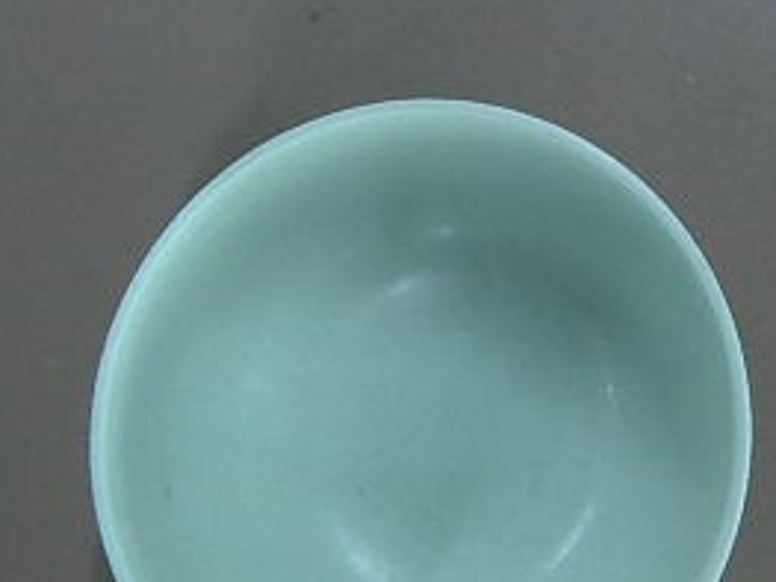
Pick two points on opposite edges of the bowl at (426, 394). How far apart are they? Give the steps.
Physical size ≈ 13.5 cm
Edge pixels: (92, 440), (750, 440)
Apparent size = 750 − 92 = 658 px
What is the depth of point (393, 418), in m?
0.328
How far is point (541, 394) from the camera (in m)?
0.330
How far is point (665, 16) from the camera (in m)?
0.355
